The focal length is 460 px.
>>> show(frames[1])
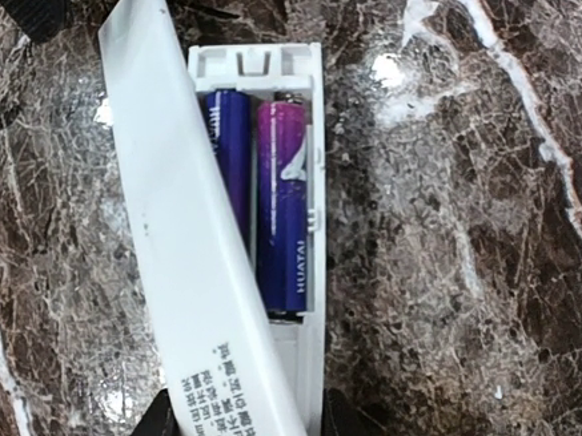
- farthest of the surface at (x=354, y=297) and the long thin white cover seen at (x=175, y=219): the surface at (x=354, y=297)
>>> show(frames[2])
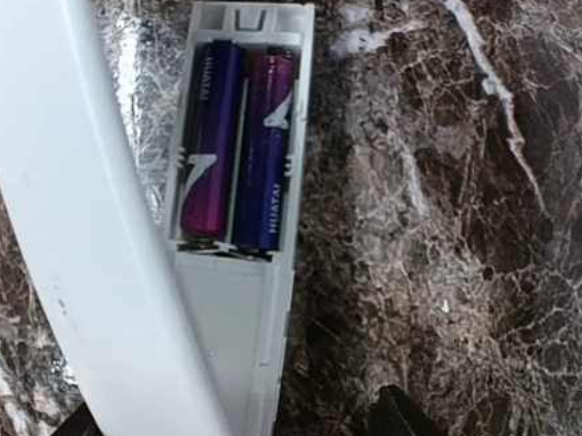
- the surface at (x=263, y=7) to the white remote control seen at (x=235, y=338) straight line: 7.3cm
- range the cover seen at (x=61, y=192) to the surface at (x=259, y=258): 4.7cm
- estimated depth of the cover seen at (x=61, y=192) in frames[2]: 5.6cm
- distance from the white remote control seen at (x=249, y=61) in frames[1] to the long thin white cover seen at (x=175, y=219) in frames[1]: 3.7cm
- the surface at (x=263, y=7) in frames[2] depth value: 9.6cm
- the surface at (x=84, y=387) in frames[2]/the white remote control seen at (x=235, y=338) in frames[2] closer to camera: the surface at (x=84, y=387) in frames[2]
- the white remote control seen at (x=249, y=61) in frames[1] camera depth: 9.2cm
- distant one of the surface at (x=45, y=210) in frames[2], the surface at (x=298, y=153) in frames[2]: the surface at (x=298, y=153) in frames[2]
